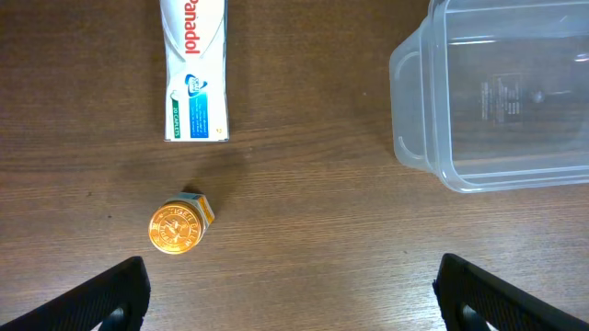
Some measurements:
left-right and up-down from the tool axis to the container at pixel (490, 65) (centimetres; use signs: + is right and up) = [+18.9, +3.3]
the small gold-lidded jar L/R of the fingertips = left
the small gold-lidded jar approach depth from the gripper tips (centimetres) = 11.0
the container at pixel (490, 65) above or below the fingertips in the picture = above
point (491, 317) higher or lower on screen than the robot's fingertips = lower
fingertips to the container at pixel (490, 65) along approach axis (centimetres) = 23.1
